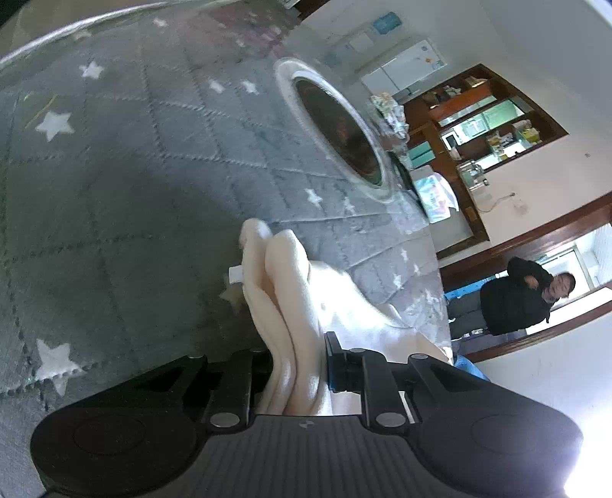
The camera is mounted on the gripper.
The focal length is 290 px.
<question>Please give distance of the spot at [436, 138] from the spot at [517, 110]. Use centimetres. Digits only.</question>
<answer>217.1</answer>
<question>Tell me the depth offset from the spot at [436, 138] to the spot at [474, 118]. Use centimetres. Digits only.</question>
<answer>125.9</answer>
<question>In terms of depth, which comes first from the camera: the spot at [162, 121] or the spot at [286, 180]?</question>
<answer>spot at [162, 121]</answer>
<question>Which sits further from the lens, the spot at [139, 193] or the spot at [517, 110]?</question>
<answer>spot at [517, 110]</answer>
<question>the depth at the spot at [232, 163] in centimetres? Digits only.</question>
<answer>20.5</answer>
